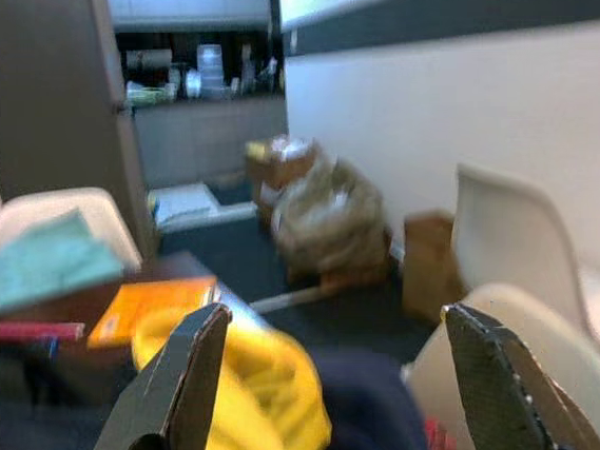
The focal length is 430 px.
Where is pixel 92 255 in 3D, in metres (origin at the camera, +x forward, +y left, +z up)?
(0.885, 0.423, -0.063)

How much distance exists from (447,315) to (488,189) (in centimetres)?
85.5

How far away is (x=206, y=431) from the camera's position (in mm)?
89

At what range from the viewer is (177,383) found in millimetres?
75

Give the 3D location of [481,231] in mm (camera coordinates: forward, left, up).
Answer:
(952, -402, -15)

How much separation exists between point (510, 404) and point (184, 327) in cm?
6.6

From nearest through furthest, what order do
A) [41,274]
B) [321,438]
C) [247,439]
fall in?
[247,439]
[321,438]
[41,274]

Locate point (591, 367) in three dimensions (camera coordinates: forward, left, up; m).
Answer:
(0.383, -0.264, -0.129)

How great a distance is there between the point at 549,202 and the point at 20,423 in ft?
2.725

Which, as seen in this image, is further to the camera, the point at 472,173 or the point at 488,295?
the point at 472,173

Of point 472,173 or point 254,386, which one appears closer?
point 254,386

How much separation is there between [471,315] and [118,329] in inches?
20.52

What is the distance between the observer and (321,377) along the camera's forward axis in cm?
26.5

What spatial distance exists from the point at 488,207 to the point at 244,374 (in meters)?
0.813

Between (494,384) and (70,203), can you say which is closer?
(494,384)

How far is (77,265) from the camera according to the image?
853 mm

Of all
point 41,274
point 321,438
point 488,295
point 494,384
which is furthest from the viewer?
point 41,274

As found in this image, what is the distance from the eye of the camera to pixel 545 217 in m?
0.801

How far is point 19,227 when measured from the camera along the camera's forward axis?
948 millimetres

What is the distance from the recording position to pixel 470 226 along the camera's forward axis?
985mm

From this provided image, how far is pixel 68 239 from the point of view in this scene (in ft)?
3.053

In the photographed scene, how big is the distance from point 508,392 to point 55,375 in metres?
0.265

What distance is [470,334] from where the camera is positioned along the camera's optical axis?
9.3 cm
